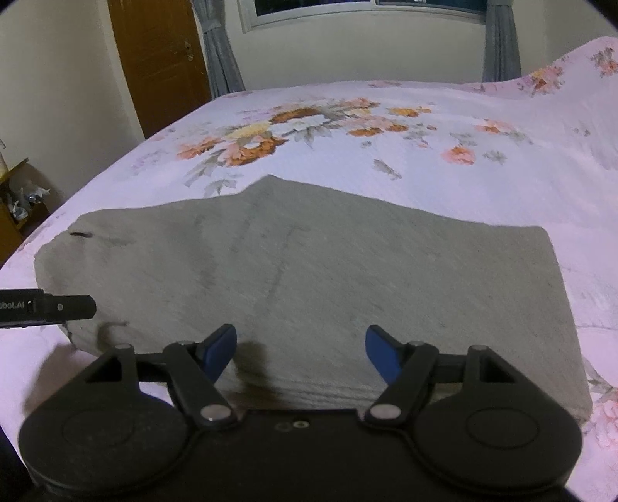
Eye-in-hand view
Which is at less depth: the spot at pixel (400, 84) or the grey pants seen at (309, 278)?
The grey pants seen at (309, 278)

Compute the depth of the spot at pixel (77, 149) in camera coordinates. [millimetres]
1549 mm

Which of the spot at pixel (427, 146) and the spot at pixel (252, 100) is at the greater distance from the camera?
The spot at pixel (252, 100)

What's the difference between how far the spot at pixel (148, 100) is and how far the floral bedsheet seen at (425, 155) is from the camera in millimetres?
1502 mm

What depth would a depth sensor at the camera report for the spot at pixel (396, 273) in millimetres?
214 mm

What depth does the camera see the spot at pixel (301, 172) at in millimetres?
388 mm

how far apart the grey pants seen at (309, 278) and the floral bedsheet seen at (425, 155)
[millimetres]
292 mm

